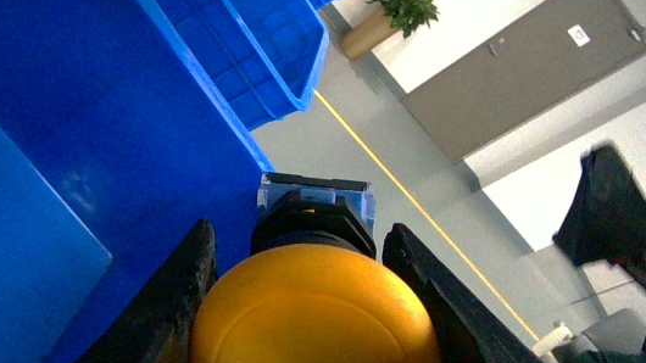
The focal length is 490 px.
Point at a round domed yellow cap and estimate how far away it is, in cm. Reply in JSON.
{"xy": [308, 329], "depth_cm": 7.0}
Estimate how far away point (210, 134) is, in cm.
34.6
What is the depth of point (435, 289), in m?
0.079
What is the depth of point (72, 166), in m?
0.387
